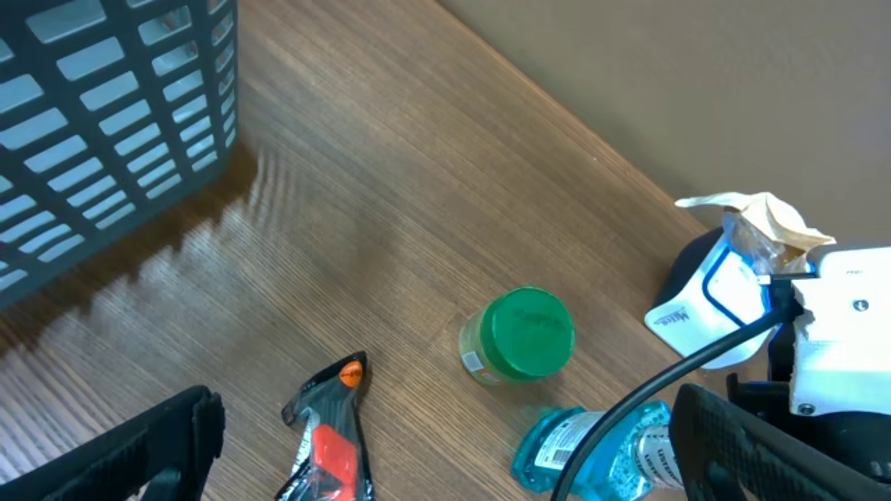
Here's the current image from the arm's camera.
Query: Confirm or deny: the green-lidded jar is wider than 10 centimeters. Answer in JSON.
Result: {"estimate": false}
